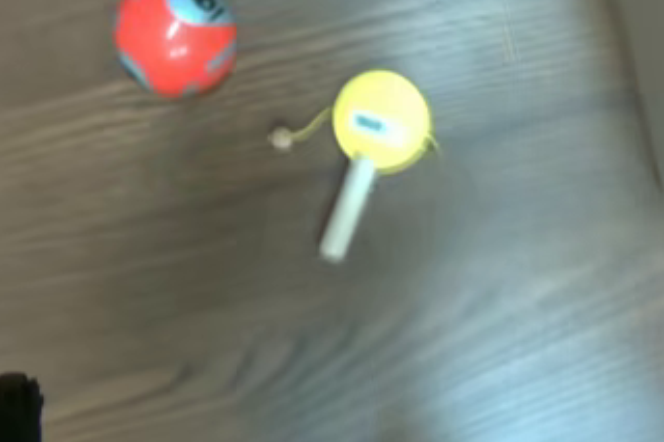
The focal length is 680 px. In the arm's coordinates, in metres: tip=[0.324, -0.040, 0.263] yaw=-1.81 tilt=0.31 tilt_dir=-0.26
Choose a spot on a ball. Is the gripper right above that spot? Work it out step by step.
Ball: pixel (173, 23)
Going straight down, the gripper lands at: (368, 166)
Offset right in the image ~ -0.087 m
Offset up in the image ~ 0.068 m
Image right, in the arm's axes = (cos(yaw), sin(yaw)) = (cos(-1.81), sin(-1.81)) = (-0.237, -0.972)
Image up, in the arm's axes = (-sin(yaw), cos(yaw)) = (0.972, -0.237)
Move = offset right * image right + offset up * image up = -0.087 * (-0.237, -0.972) + 0.068 * (0.972, -0.237) = (0.087, 0.068) m
Target = tip + move = (0.324, -0.040) + (0.087, 0.068) = (0.411, 0.028) m
Distance to move = sqrt(0.087**2 + 0.068**2) = 0.110 m
Lined up (within 0.02 m)? 0.110 >= 0.02, so no
